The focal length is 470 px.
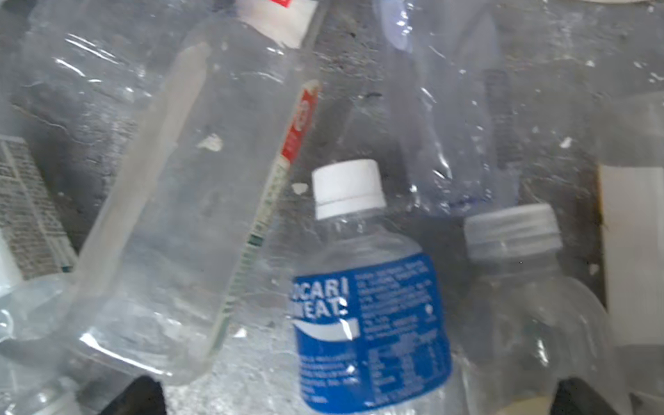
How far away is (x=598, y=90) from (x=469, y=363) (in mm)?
154

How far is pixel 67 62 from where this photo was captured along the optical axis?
0.635 feet

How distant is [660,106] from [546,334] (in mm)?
107

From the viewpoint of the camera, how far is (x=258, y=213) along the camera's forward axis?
196 mm

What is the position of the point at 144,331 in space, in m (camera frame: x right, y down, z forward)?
(-0.068, 0.041, 0.186)

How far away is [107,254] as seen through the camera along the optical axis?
0.19m

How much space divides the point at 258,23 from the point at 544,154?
160 mm

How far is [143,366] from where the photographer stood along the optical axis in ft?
0.62

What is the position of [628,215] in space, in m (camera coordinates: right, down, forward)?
(0.132, 0.003, 0.201)

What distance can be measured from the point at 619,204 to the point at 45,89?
29.5 cm

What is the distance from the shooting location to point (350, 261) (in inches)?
7.48

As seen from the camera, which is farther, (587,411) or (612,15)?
(612,15)

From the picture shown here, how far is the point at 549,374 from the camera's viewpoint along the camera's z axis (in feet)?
0.61

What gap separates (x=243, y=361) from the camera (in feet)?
0.80

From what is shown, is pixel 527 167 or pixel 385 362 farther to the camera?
pixel 527 167

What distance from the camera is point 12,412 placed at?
211mm

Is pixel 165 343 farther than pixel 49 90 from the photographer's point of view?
No

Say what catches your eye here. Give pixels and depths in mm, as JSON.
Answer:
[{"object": "Pocari Sweat bottle", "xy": [370, 334], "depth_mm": 179}]
